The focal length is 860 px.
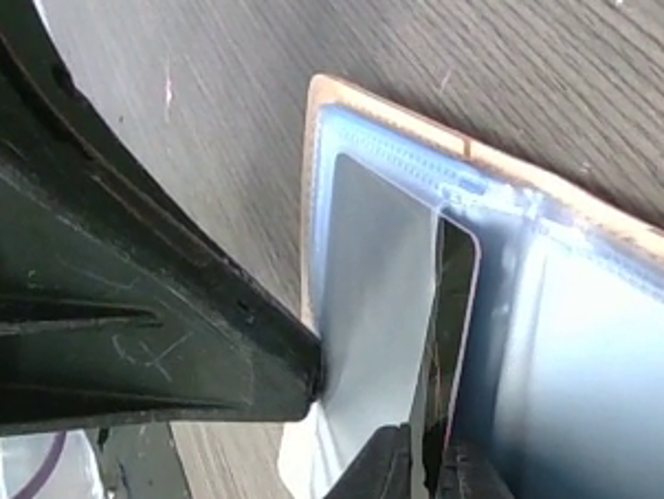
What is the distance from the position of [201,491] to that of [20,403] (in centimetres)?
12.6

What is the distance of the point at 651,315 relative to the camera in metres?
0.105

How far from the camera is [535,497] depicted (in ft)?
0.401

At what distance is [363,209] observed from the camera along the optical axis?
0.558 feet

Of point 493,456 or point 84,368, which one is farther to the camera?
point 84,368

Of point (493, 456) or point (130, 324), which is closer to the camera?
point (493, 456)

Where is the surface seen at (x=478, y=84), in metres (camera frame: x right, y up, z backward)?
(0.026, 0.028, -0.151)

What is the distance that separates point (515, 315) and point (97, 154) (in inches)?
3.64

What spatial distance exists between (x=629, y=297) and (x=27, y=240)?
4.51 inches

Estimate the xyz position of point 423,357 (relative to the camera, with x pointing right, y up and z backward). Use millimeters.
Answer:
(16, -19, -147)

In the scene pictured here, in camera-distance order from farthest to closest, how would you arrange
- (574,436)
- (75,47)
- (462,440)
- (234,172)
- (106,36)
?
(75,47)
(106,36)
(234,172)
(462,440)
(574,436)

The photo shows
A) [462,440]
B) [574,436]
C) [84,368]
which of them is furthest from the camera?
[84,368]

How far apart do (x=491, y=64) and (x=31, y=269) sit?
0.095 meters

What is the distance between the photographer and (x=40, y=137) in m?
0.167

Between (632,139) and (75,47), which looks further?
(75,47)

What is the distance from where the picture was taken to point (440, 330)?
0.141 m

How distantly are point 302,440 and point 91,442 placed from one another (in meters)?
0.264

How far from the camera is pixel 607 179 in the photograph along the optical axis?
0.121 meters

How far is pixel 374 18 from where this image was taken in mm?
186

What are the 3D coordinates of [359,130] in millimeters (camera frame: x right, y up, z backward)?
(6, 23, -171)

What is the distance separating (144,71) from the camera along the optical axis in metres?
0.360

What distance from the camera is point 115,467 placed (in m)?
0.396
